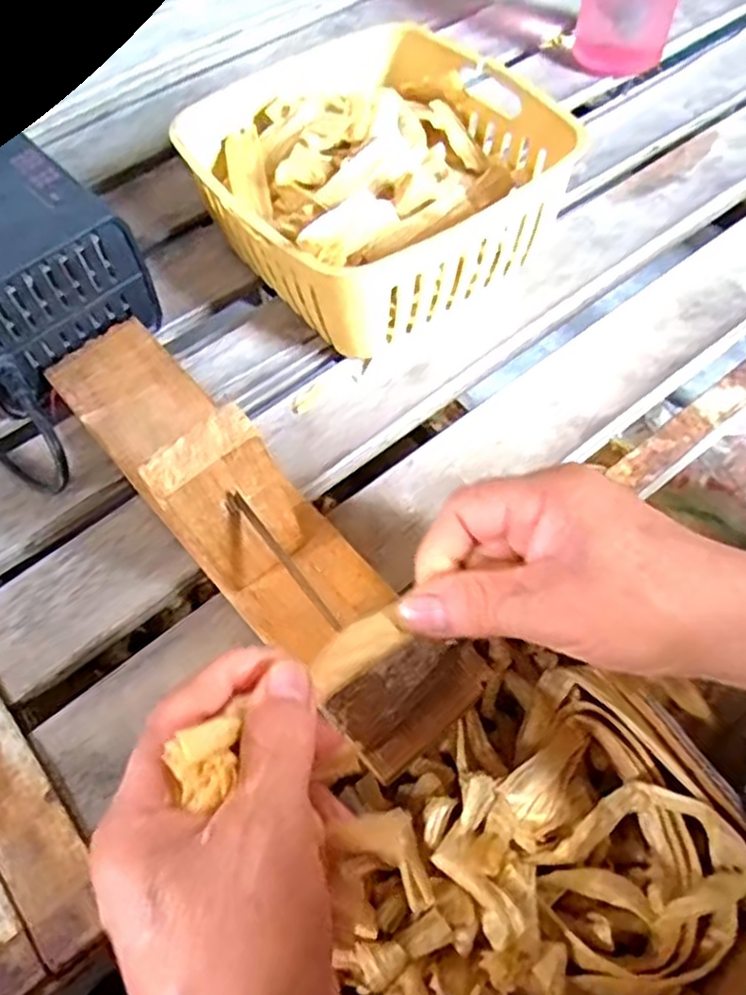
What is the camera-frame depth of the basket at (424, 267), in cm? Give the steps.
Edges: (250, 271), (548, 96)
Physical size across the line of sight ≈ 20.7 cm
Apparent size = √((548 − 250)² + (271 − 96)²) = 346 px
Focal length ≈ 740 px
Distance from the camera = focal length × physical size ÷ apparent size = 740 × 20.7 ÷ 346 = 44.3 cm
